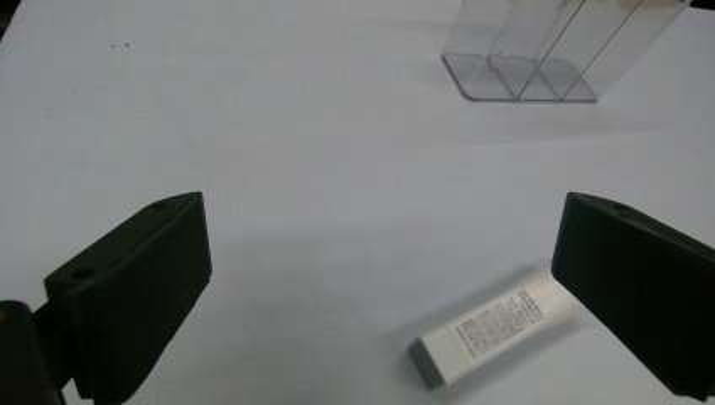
Question: Compute the depth of the eraser at (493, 326) in camera coordinates.
[A] 147 millimeters
[B] 319 millimeters
[C] 696 millimeters
Answer: A

Question: Where along the depth axis is pixel (528, 289), counting from the camera?
[A] 84 millimeters
[B] 302 millimeters
[C] 45 millimeters
[D] 160 millimeters
Answer: D

Question: Which sits closer to the camera, pixel (176, 32) or pixel (95, 122), in this frame?
[A] pixel (176, 32)
[B] pixel (95, 122)
Answer: B

Question: Identify the one closer to the camera: pixel (243, 353) or pixel (39, 172).
[A] pixel (243, 353)
[B] pixel (39, 172)
Answer: A

